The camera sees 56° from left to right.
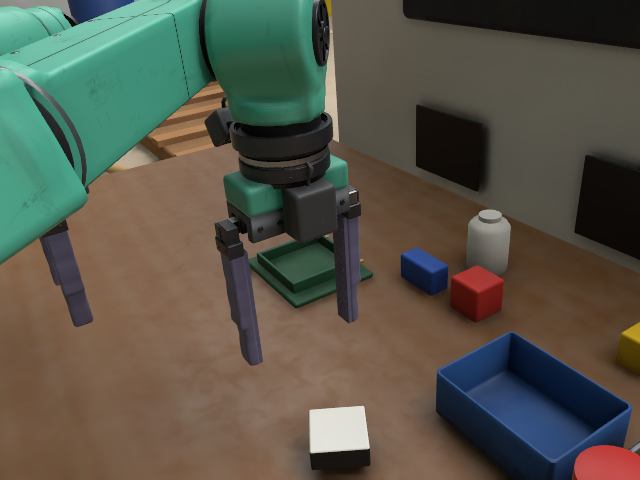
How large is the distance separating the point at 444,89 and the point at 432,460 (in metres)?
0.69

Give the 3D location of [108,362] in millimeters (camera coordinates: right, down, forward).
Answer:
(-235, 136, 665)

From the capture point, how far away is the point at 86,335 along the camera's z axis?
0.71m

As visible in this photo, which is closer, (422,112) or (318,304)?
(318,304)

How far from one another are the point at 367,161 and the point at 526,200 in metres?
0.32

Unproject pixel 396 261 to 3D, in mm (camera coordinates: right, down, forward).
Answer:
(104, 29, 812)

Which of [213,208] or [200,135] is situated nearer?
[213,208]

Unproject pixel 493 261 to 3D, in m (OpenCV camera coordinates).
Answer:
(0.218, 0.027, 0.751)

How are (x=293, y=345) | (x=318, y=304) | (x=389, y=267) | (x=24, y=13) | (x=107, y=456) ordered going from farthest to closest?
(x=389, y=267), (x=318, y=304), (x=293, y=345), (x=107, y=456), (x=24, y=13)

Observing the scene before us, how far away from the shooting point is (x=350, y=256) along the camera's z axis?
0.47 meters

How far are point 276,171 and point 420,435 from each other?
0.29 m

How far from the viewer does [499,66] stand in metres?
0.91

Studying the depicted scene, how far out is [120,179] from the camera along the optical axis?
115.8 cm

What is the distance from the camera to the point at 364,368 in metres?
0.63

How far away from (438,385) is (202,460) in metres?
0.22

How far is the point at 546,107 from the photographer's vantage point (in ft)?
2.81

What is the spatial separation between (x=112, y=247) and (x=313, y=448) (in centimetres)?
54.2

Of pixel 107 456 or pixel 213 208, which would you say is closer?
pixel 107 456

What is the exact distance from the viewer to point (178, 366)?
0.65m

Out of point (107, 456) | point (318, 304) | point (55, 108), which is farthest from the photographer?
point (318, 304)

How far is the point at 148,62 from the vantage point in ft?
0.99

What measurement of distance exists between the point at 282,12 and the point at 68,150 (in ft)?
0.56

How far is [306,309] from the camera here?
728 mm
